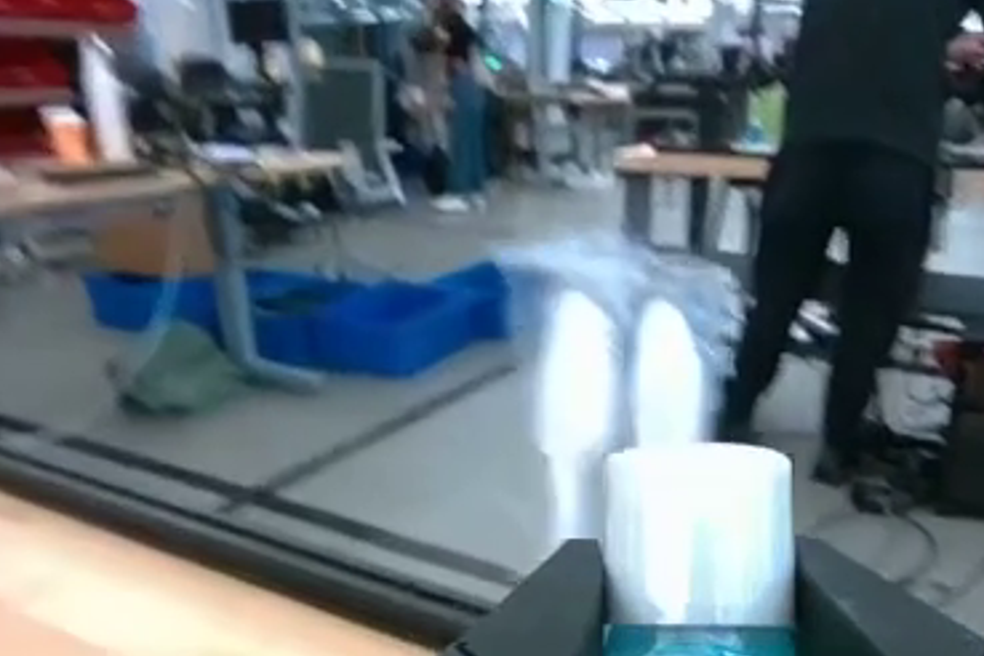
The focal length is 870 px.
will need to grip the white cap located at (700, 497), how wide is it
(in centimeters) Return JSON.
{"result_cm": 2.1}
